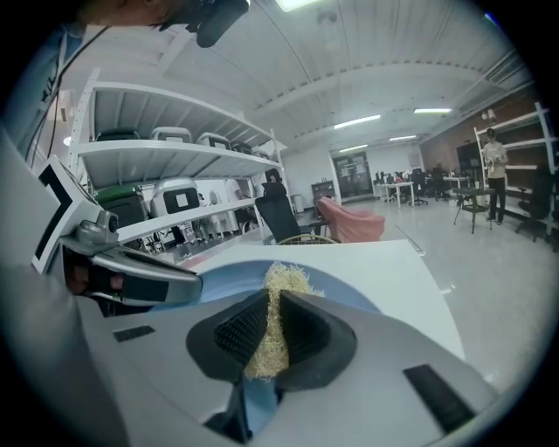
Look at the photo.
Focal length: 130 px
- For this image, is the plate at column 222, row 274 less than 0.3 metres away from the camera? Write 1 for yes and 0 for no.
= 1
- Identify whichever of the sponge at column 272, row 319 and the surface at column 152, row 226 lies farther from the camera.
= surface at column 152, row 226
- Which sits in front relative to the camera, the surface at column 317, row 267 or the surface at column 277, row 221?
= surface at column 317, row 267
